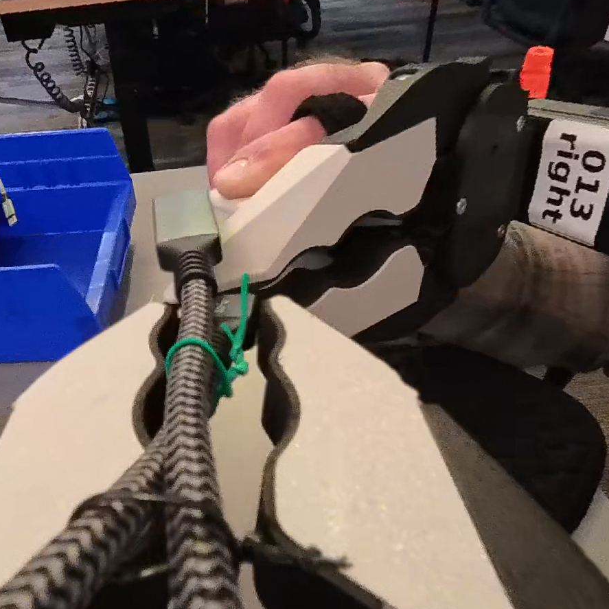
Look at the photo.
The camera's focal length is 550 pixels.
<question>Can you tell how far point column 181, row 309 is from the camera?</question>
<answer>roughly 4.7 inches</answer>
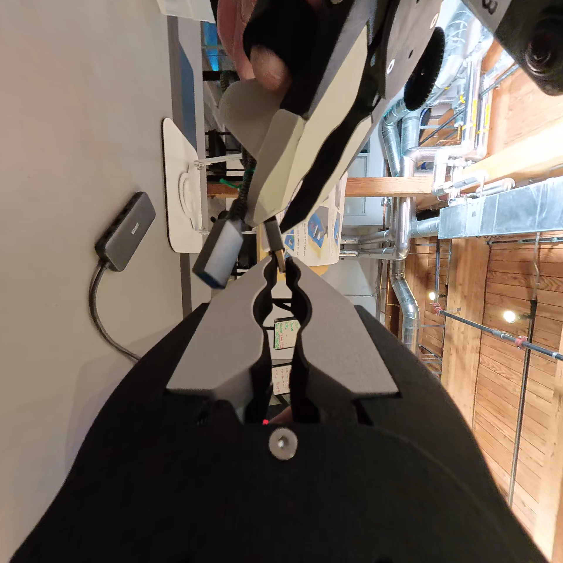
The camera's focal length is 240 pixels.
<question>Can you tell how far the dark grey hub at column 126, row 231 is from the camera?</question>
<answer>roughly 11.0 inches</answer>
